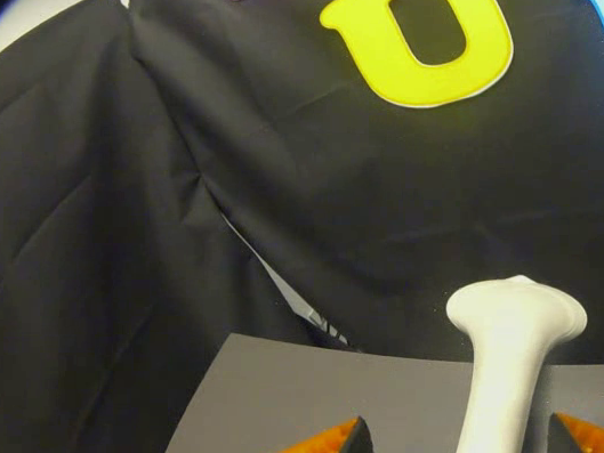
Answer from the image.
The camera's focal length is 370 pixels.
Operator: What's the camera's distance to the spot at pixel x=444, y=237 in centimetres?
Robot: 67.0 cm.
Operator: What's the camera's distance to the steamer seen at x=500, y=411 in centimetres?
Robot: 15.2 cm.
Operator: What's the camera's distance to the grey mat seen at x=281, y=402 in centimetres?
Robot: 33.0 cm.
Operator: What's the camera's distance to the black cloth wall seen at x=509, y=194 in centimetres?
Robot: 55.0 cm.
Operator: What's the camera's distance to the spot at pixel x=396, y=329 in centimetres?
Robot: 86.9 cm.
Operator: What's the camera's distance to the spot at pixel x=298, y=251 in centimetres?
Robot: 88.0 cm.
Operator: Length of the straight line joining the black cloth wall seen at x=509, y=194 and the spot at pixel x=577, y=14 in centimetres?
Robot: 36.5 cm.
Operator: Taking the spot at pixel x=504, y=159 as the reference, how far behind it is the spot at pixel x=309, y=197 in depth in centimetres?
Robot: 25.4 cm.
